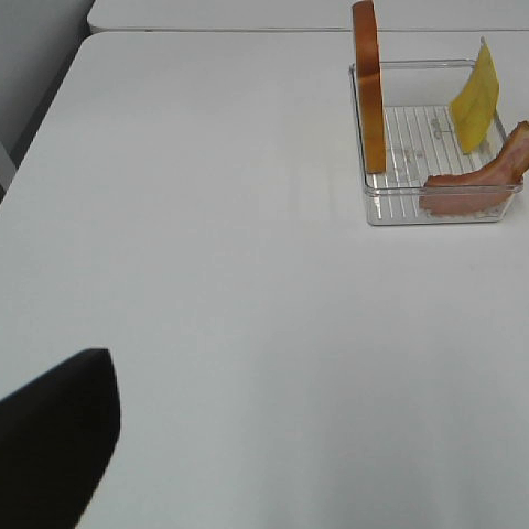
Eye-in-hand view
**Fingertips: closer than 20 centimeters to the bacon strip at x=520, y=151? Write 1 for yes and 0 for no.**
0

